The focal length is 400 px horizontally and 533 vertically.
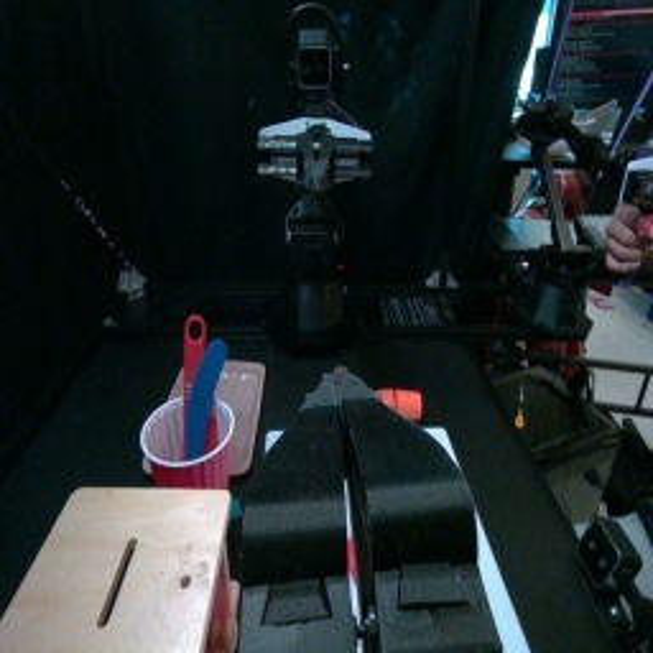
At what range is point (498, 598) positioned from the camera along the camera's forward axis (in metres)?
0.38

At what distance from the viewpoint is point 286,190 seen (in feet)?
2.77

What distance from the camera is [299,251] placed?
0.65 meters

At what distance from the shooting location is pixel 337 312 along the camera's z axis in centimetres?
70.5

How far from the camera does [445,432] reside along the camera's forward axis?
0.55m

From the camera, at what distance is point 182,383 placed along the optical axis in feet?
2.10

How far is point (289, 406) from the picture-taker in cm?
59.3

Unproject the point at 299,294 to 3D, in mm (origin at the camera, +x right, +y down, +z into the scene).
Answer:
(-50, -48, 679)

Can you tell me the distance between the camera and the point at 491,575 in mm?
401

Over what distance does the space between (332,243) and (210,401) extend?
313mm

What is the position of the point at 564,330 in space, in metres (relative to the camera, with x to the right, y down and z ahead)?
(0.408, -0.002, 0.683)

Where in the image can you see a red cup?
[182, 440]
